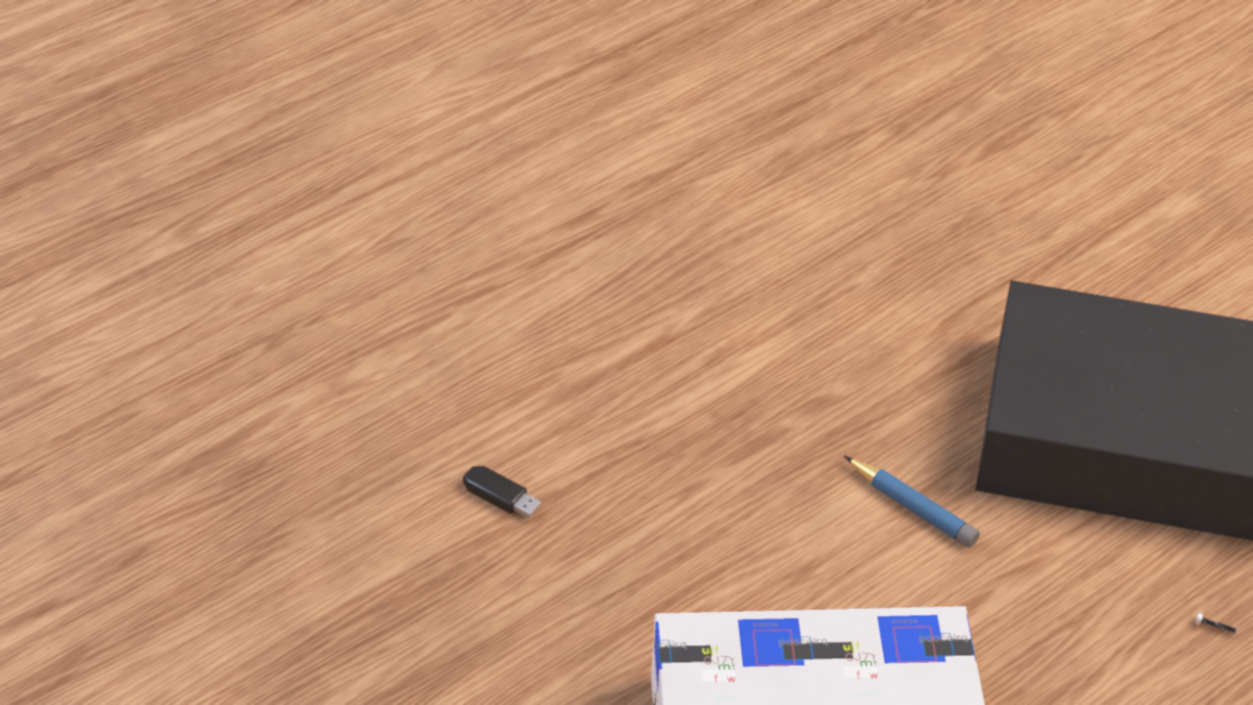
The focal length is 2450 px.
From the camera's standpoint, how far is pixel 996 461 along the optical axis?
1455 millimetres

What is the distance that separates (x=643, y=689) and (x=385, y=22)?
0.626 meters

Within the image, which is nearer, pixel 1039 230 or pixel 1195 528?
pixel 1195 528

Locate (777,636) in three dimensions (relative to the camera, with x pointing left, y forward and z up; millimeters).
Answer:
(-81, 1320, -153)

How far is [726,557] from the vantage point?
1.435 meters

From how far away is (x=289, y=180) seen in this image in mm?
1658

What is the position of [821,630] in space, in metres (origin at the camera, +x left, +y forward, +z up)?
(-0.105, 1.325, -0.150)

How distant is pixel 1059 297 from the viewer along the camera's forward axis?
4.985 feet

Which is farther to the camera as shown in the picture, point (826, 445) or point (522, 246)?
point (522, 246)

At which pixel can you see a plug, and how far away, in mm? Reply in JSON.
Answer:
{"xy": [500, 491], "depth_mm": 1453}

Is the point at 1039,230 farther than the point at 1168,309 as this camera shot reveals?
Yes

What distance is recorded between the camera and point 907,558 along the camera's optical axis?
56.61 inches

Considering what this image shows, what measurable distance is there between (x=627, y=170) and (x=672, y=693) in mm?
489

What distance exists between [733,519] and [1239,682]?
304 millimetres

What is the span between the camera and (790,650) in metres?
1.314

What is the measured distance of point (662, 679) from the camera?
1.298 m

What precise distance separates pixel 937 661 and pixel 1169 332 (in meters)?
0.307

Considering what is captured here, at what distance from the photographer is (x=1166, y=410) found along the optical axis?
1453mm
